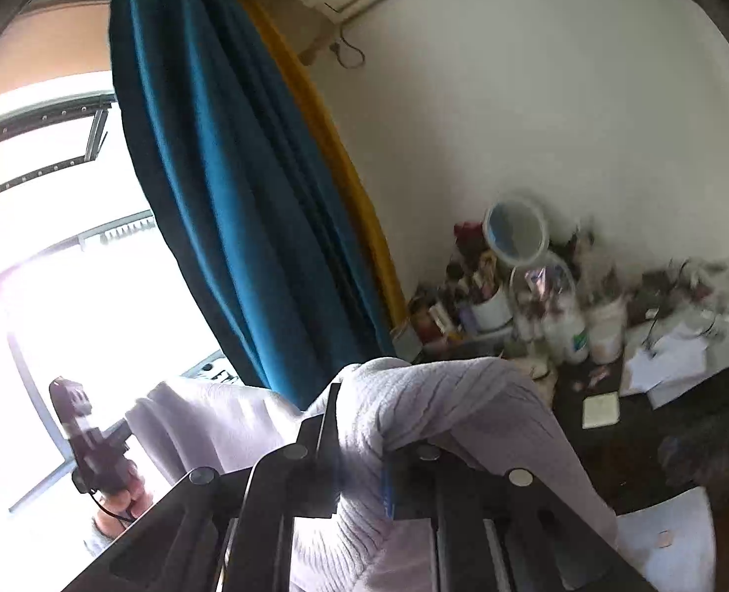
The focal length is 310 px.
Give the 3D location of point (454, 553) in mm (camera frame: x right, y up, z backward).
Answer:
(19, -52, -43)

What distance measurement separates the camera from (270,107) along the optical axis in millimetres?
524

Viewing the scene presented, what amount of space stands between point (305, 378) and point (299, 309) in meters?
0.125

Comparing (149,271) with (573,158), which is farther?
(149,271)

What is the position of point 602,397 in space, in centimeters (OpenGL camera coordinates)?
(53.2, -21.8, -49.9)

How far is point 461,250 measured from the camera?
34.05 inches

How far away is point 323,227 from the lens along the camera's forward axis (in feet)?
1.908

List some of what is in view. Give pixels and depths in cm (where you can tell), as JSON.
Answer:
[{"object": "dark desk", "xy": [664, 412]}, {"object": "bright window", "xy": [42, 268]}, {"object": "garment", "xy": [454, 402], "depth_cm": 9.3}]

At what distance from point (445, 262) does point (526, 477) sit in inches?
36.00

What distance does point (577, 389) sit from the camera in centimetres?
57.8

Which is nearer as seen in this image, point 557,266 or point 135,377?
point 557,266

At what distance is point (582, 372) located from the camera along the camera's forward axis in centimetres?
61.3

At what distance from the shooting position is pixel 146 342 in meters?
1.532

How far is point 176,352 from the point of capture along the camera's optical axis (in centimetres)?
168.0

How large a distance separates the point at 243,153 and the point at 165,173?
0.516 ft

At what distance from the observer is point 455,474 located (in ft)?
0.230

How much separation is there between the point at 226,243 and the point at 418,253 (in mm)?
645

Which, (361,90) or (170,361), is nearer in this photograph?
(361,90)
